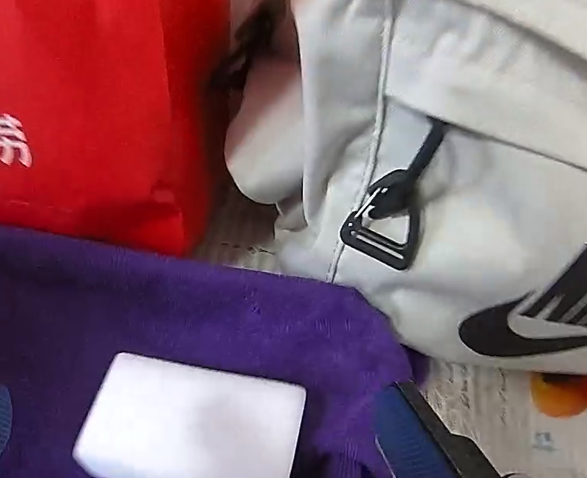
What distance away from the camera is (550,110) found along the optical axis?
0.155 metres

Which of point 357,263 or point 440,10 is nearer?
point 440,10

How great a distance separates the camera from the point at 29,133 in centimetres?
17.7

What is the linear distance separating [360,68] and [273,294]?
0.103 meters

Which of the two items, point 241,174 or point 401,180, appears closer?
point 401,180

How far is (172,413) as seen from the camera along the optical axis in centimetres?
16.6

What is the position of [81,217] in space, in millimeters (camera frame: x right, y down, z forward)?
(-100, -11, 211)

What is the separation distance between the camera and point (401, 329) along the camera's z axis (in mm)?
215

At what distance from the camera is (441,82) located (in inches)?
6.35

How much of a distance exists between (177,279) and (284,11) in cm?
13.0

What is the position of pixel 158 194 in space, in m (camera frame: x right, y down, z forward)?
(-0.059, -0.020, 0.204)

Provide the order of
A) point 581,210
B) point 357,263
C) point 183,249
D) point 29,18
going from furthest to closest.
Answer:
point 183,249
point 357,263
point 581,210
point 29,18

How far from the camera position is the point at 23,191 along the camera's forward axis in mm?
202

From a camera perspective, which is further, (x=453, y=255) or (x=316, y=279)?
(x=316, y=279)

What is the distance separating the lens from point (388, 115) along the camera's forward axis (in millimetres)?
179

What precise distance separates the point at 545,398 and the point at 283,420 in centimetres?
16.1

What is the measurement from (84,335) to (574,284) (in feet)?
0.751

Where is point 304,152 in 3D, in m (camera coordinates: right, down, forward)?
(0.005, -0.037, 0.204)

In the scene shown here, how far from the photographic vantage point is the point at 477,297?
0.196m

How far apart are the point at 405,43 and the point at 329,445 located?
0.149m

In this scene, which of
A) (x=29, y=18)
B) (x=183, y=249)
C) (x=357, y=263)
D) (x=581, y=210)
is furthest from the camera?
(x=183, y=249)

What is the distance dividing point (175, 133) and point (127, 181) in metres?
0.031

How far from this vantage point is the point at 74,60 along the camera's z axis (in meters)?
0.153
